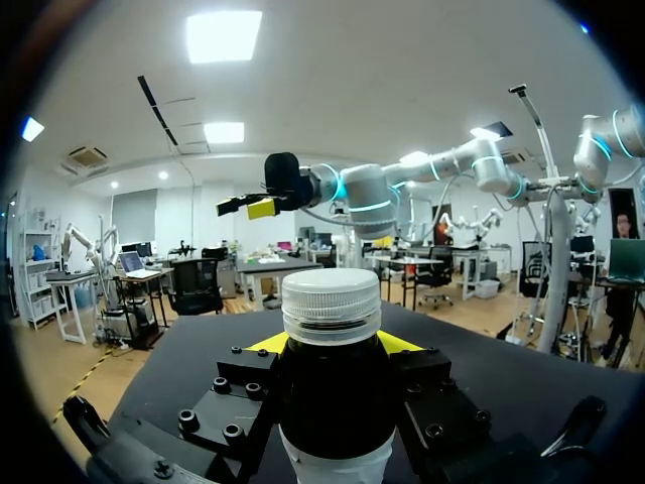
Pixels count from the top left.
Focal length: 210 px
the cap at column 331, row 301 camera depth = 8 centimetres
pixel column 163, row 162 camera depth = 208 centimetres
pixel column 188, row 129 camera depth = 169 centimetres
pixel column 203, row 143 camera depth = 207 centimetres
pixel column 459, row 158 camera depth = 55 centimetres
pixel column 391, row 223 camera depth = 46 centimetres
